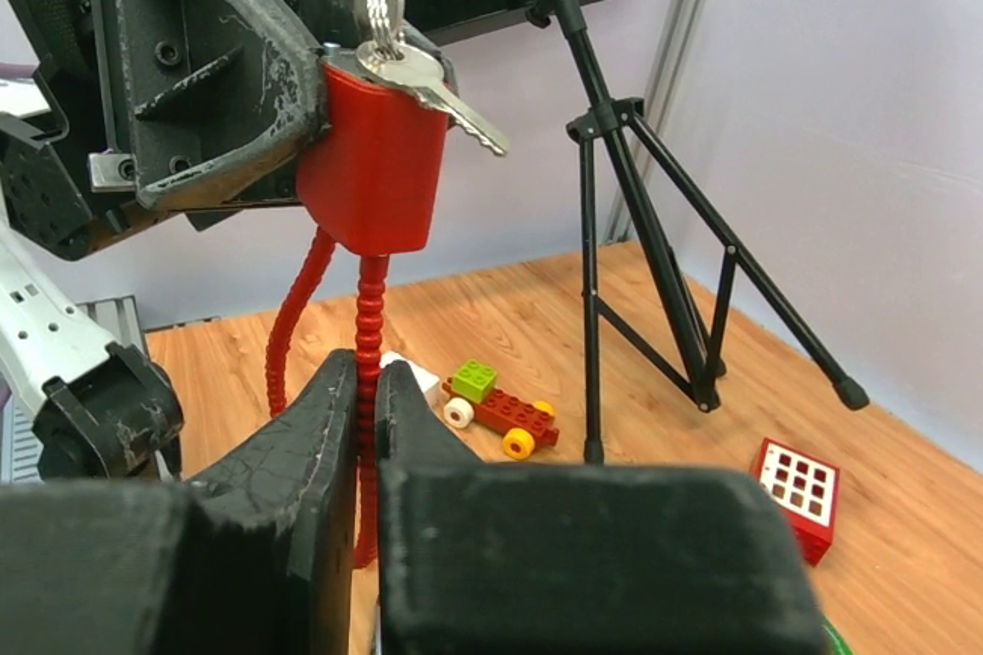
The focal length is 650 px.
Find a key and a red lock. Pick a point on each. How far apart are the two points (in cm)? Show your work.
Key: at (409, 73), depth ≈ 10.6 cm
Red lock: at (369, 171), depth ≈ 11.0 cm
Gap across the image ≈ 1.7 cm
Depth gap = 11.0 - 10.6 = 0.4 cm
Distance = √(gap across the image² + depth gap²) = √(1.7² + 0.4²) = 1.7 cm
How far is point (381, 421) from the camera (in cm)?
10.4
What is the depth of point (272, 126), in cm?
12.6
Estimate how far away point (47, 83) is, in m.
0.265
